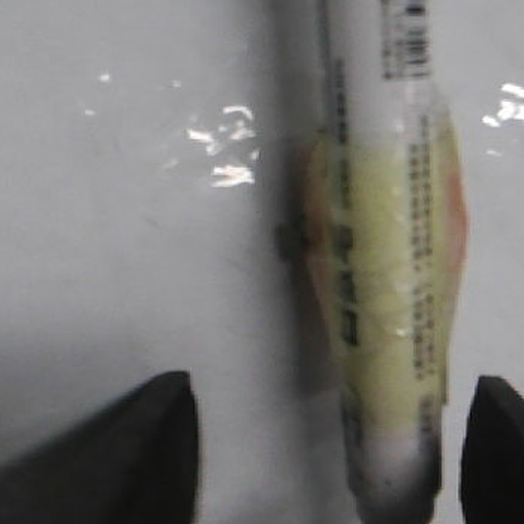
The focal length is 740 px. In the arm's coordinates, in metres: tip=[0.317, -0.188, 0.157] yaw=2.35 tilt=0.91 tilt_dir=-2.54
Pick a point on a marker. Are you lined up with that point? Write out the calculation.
Marker: pixel (385, 193)
Where the gripper would land if lowered straight down: (335, 427)
Offset right in the image: about -0.002 m
Offset up in the image: about 0.023 m
Image right, in the arm's axes = (cos(yaw), sin(yaw)) = (cos(2.35), sin(2.35)) = (-0.703, 0.711)
Image up, in the arm's axes = (-sin(yaw), cos(yaw)) = (-0.711, -0.703)
Move = offset right * image right + offset up * image up = -0.002 * (-0.703, 0.711) + 0.023 * (-0.711, -0.703) = (-0.015, -0.018) m
New position = tip + move = (0.317, -0.188) + (-0.015, -0.018) = (0.302, -0.206) m
Length of the move = sqrt((-0.015)^2 + (-0.018)^2) = 0.023 m
Lined up (within 0.02 m)? 0.023 >= 0.02, so no
